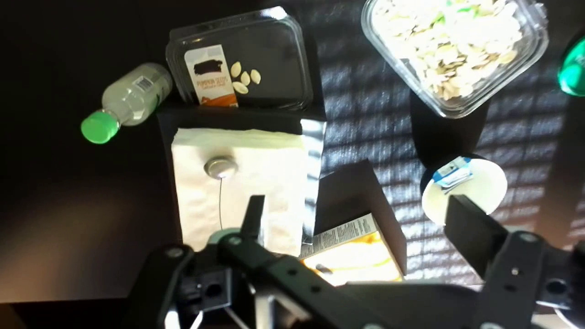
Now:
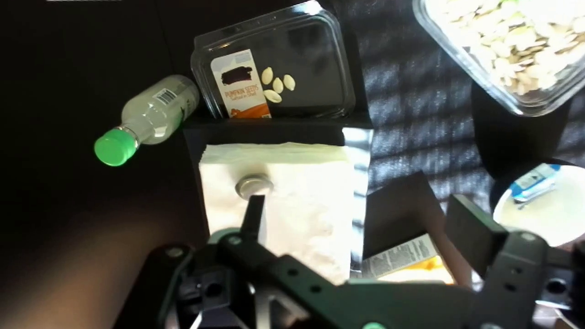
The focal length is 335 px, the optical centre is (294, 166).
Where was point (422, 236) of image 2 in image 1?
[366, 215]
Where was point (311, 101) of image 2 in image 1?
[274, 93]
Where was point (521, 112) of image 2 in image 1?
[444, 114]
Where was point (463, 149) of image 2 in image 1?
[402, 142]
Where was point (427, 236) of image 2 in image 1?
[370, 215]
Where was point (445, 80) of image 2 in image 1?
[389, 83]
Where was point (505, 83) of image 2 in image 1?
[433, 90]
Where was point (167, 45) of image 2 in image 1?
[144, 35]
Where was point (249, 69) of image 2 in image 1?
[220, 62]
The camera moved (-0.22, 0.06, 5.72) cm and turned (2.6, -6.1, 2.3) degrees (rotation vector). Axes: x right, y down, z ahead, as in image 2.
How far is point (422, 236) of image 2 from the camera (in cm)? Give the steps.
Match in image 1: (366, 215)
Lens distortion: small
Without the rotation = (366, 215) rotated by (-2.6, 6.1, -2.3) degrees = (407, 229)
Parallax in x = 407 - 422 = -15 px
Pixels from centre = 407 - 294 = 113 px
Depth = (focal length * move right - pixels from centre * move ahead) / parallax = (335 * (-0.22) - 113 * 5.72) / (-15) = (-73.7 - 646.36) / (-15) = -720.06 / (-15) = 48.0 cm
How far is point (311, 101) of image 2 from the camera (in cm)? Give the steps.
Match in image 1: (274, 93)
Lens distortion: small
Without the rotation = (274, 93) rotated by (-2.6, 6.1, -2.3) degrees = (307, 109)
Parallax in y = 109 - 101 = 8 px, too small to triangulate
Estimated depth: about 40.0 cm
